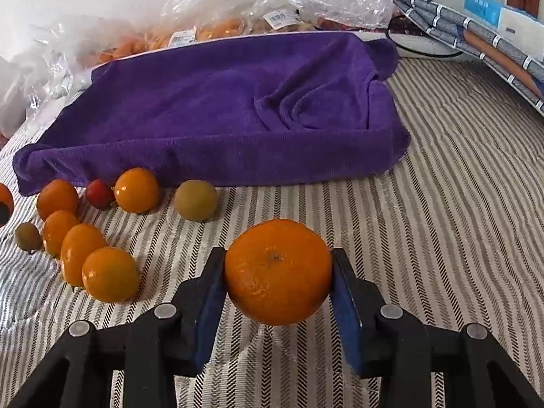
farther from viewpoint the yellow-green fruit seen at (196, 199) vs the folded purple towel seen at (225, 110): the folded purple towel
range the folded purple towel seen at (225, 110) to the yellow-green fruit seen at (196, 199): 4.8 inches
